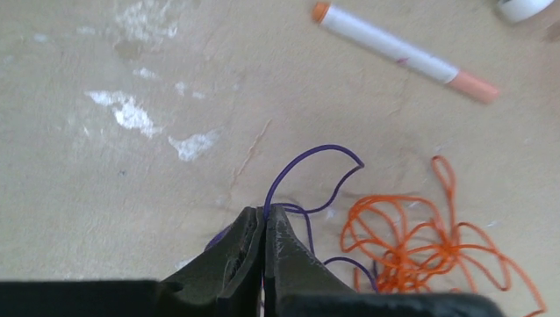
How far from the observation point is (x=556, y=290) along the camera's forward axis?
250 mm

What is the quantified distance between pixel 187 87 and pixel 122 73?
35mm

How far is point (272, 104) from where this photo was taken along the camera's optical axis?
0.216 metres

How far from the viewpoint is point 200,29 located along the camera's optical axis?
20.8 cm

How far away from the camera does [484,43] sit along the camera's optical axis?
0.233 metres

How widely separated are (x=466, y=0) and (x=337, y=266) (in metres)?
0.183

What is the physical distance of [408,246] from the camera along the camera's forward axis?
232 mm

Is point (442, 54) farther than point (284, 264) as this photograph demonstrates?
Yes

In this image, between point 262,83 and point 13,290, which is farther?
point 262,83

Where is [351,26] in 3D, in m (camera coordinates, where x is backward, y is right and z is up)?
(-0.210, 0.040, 0.074)

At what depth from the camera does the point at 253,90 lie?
0.214 meters

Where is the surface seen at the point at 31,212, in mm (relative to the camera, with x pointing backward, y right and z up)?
(-200, -131, -29)

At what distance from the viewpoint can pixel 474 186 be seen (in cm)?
23.7

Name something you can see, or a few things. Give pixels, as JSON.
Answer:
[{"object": "purple cable", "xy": [307, 163]}]

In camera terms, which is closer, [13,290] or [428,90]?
[13,290]

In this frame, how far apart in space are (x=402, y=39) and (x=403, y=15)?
0.020 meters

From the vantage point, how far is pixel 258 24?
0.212 meters

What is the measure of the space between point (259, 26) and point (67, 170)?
0.428 ft
